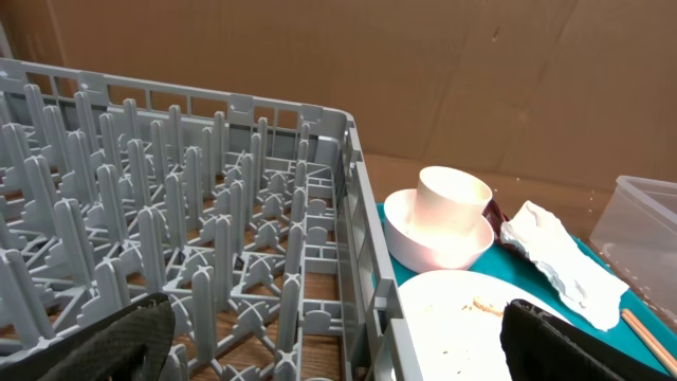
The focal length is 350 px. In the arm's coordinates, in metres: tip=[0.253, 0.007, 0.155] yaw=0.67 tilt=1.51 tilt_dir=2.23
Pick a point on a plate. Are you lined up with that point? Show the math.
Plate: pixel (455, 329)
Going straight down, the gripper lands: below the picture
Offset right in the picture ≈ 0.131 m
Offset up in the picture ≈ 0.131 m
Picture right, in the arm's axes = (cos(yaw), sin(yaw)) = (cos(0.67), sin(0.67)) = (0.784, 0.621)
Picture up, in the arm's axes = (-sin(yaw), cos(yaw)) = (-0.621, 0.784)
Move = offset right × picture right + offset up × picture up = 0.131 × (0.784, 0.621) + 0.131 × (-0.621, 0.784) = (0.021, 0.184) m
Target = tip + move = (0.253, 0.007) + (0.021, 0.184) = (0.274, 0.191) m
Length of the move = √(0.021² + 0.184²) = 0.185 m
Lined up (within 0.02 m)? 0.185 ≥ 0.02, so no
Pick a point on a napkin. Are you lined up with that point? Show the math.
Napkin: pixel (590, 290)
Going straight down, the gripper lands: below the picture
Offset right in the picture ≈ 0.290 m
Offset up in the picture ≈ 0.191 m
Picture right, in the arm's axes = (cos(yaw), sin(yaw)) = (cos(0.67), sin(0.67)) = (0.784, 0.621)
Picture up, in the arm's axes = (-sin(yaw), cos(yaw)) = (-0.621, 0.784)
Move = offset right × picture right + offset up × picture up = 0.290 × (0.784, 0.621) + 0.191 × (-0.621, 0.784) = (0.109, 0.330) m
Target = tip + move = (0.253, 0.007) + (0.109, 0.330) = (0.362, 0.337) m
Length of the move = √(0.109² + 0.330²) = 0.348 m
Lined up (within 0.02 m)? 0.348 ≥ 0.02, so no
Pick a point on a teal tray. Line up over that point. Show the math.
Teal tray: pixel (497, 264)
Going straight down, the gripper lands: below the picture
Offset right in the picture ≈ 0.215 m
Offset up in the picture ≈ 0.238 m
Picture right, in the arm's axes = (cos(yaw), sin(yaw)) = (cos(0.67), sin(0.67)) = (0.784, 0.621)
Picture up, in the arm's axes = (-sin(yaw), cos(yaw)) = (-0.621, 0.784)
Move = offset right × picture right + offset up × picture up = 0.215 × (0.784, 0.621) + 0.238 × (-0.621, 0.784) = (0.021, 0.320) m
Target = tip + move = (0.253, 0.007) + (0.021, 0.320) = (0.274, 0.327) m
Length of the move = √(0.021² + 0.320²) = 0.321 m
Lined up before the move (within 0.02 m)? 0.321 ≥ 0.02, so no
